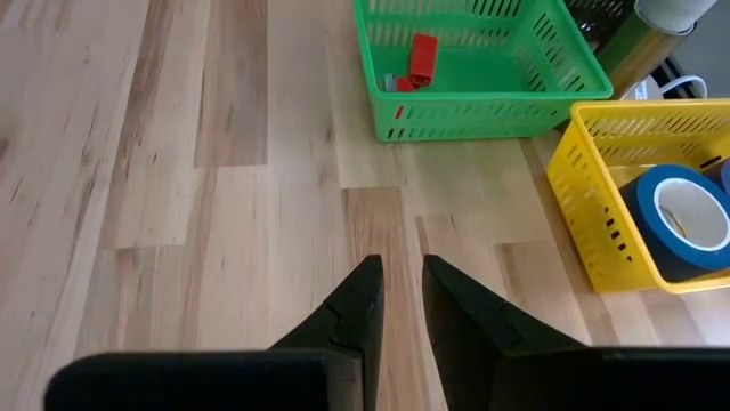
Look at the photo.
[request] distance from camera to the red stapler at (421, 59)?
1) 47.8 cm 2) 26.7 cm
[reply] 2)
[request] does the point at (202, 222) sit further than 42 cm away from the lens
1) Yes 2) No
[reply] 2)
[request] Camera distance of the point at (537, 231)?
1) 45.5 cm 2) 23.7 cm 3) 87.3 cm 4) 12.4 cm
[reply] 2)
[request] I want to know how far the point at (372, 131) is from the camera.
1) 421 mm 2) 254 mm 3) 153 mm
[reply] 2)
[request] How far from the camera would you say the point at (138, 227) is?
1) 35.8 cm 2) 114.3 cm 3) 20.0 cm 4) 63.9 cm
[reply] 3)
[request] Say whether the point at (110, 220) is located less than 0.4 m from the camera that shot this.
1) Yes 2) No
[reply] 1)
